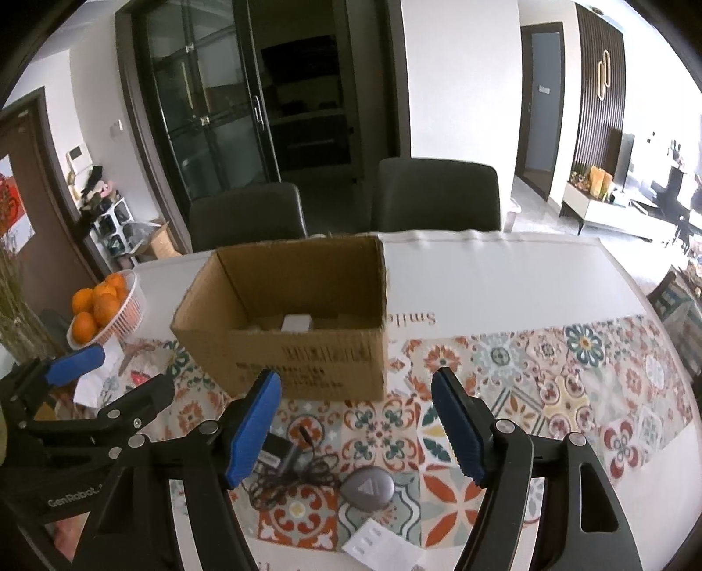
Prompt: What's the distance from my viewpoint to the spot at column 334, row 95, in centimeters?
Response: Somewhere near 235.2cm.

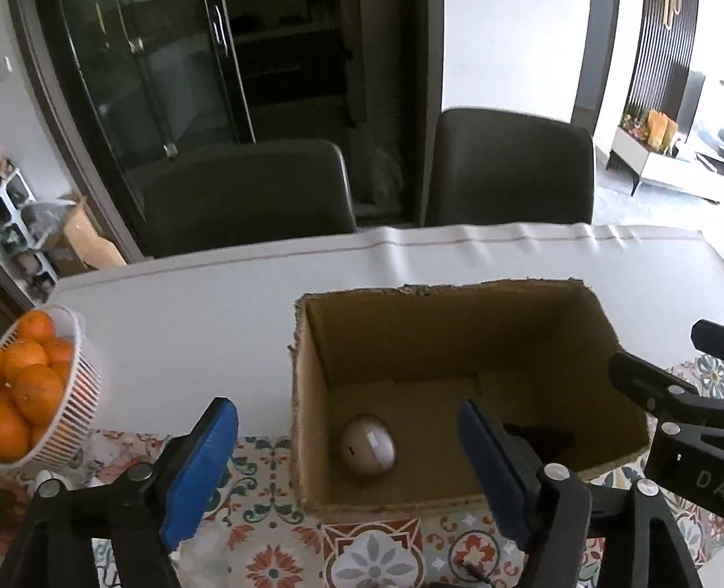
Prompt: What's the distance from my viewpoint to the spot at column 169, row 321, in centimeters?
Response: Somewhere near 43.2cm.

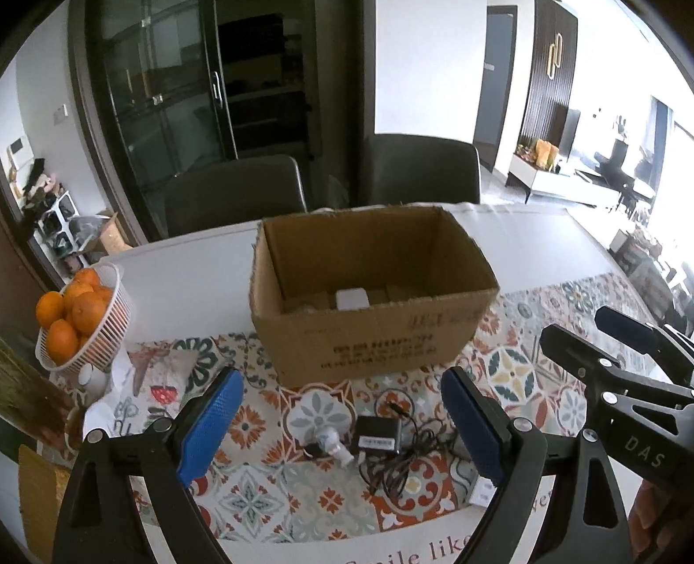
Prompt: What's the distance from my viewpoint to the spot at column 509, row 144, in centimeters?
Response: Somewhere near 221.1cm.

